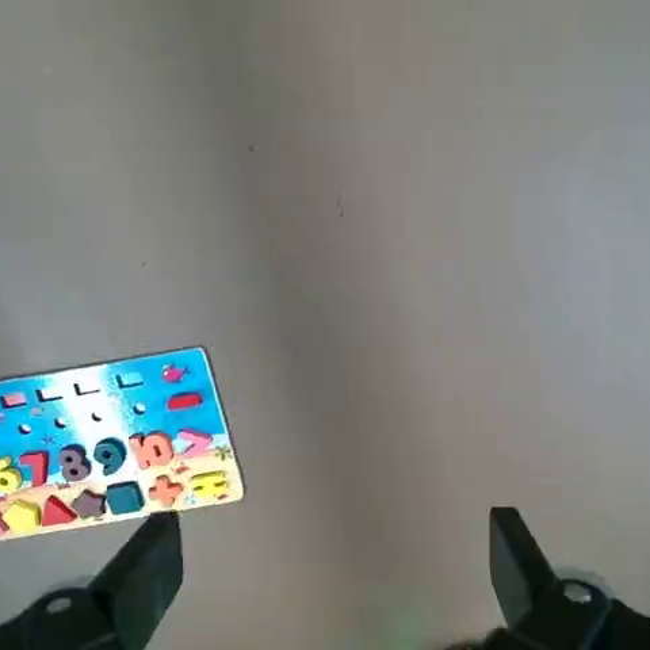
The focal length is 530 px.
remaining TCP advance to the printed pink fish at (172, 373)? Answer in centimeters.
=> 37.2 cm.
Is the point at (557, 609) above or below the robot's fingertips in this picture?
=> Below.
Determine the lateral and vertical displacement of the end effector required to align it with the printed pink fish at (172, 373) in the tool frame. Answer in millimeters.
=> 192 mm left, 35 mm down.
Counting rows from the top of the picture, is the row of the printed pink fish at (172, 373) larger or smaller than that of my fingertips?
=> Smaller.
